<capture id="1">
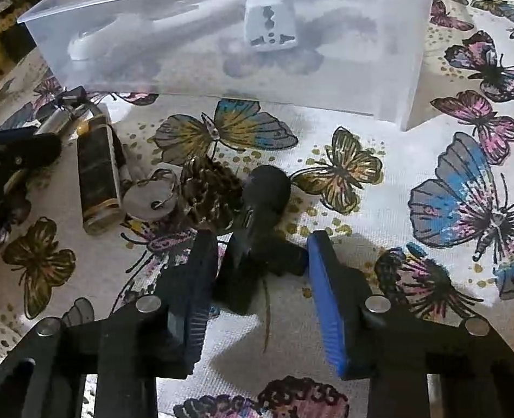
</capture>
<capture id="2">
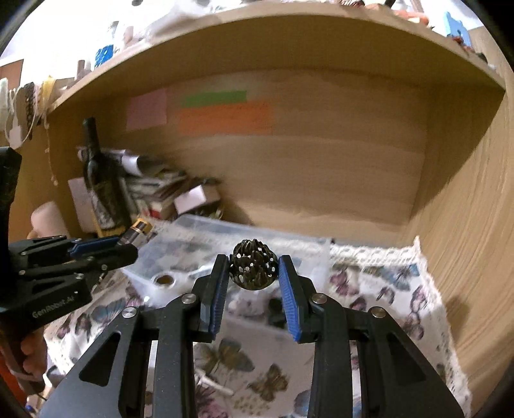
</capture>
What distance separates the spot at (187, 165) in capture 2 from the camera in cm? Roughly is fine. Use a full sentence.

The spot at (187, 165) in capture 2 appears at a camera distance of 43 centimeters.

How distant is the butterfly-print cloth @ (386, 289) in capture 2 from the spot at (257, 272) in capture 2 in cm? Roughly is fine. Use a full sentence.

Taking depth into account, the spot at (257, 272) in capture 2 and the butterfly-print cloth @ (386, 289) in capture 2 are 27 centimeters apart.

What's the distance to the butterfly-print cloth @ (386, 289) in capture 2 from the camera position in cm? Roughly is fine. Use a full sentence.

The camera's distance to the butterfly-print cloth @ (386, 289) in capture 2 comes out to 25 centimeters.

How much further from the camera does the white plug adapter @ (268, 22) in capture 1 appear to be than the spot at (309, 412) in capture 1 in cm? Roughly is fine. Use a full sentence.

Relative to the camera, the white plug adapter @ (268, 22) in capture 1 is deeper than the spot at (309, 412) in capture 1 by 4 centimeters.

